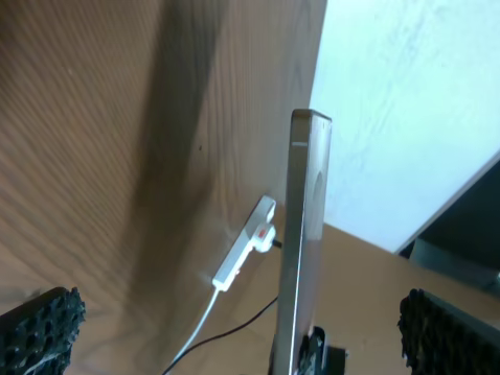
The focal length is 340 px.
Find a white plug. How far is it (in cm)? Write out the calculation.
Pixel: (255, 238)
Endpoints: (225, 290), (276, 205)
Span in the image = √((276 − 225)² + (290 − 205)²) = 99 px
True span ≈ 19.8 cm
Depth = focal length × true span ÷ span in the image = 340 × 19.8 ÷ 99 = 68.0 cm
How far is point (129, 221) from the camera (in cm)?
29.0
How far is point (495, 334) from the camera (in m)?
0.07
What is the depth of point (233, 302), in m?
0.94
